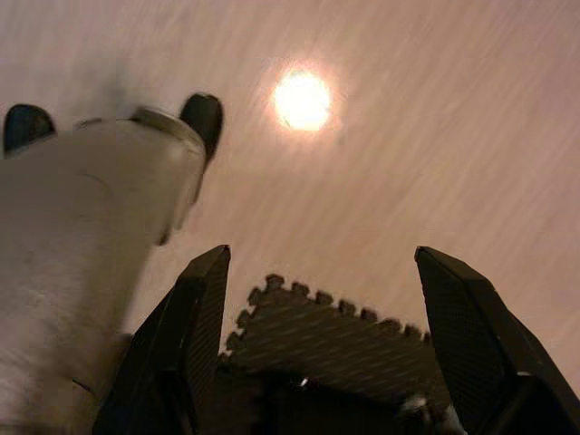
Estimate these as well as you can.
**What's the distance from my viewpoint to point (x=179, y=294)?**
8.0 cm

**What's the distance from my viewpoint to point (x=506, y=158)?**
66.8 cm

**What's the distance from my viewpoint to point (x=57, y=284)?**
10.0 cm

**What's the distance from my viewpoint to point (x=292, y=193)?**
63.0 cm

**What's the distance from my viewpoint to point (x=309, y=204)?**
63.9 cm

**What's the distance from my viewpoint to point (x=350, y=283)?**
68.5 cm

